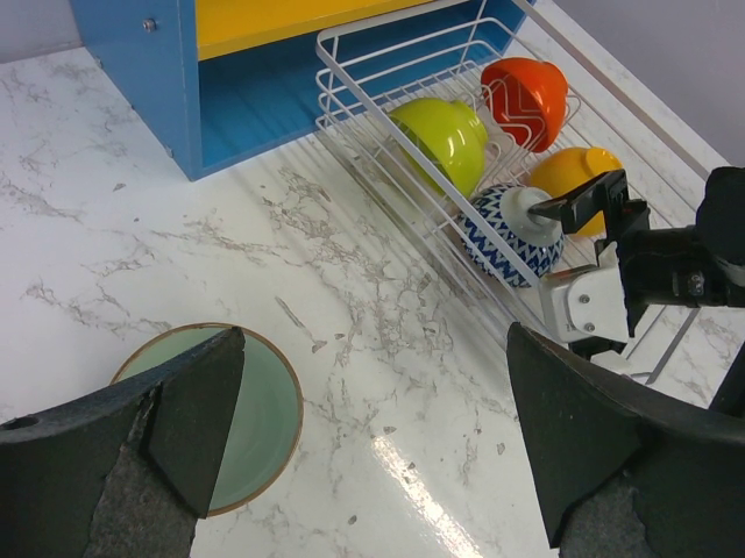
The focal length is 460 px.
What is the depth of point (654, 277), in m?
0.318
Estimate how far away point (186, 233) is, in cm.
40.3
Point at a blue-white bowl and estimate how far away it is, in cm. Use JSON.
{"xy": [533, 237], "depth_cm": 42.4}
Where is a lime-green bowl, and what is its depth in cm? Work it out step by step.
Position in the image: (448, 133)
Opposite edges: (415, 99), (483, 169)
Apparent span = √((483 − 415)² + (169 − 99)²) = 98 px
Actual span ≈ 8.9 cm
Distance from the camera = focal length × actual span ÷ apparent span = 460 × 8.9 ÷ 98 = 41.8 cm
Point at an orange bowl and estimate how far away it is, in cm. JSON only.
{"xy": [526, 90], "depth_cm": 45.5}
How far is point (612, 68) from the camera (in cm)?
77.6
